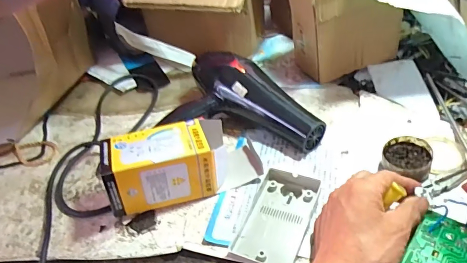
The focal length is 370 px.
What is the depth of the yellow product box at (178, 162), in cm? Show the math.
Endpoints: (102, 180), (251, 144)
True size ≈ 18.4 cm
Size in the image = √((251 − 102)² + (180 − 144)²) = 153 px
Depth = focal length × true size / size in the image = 370 × 18.4 / 153 = 44.5 cm
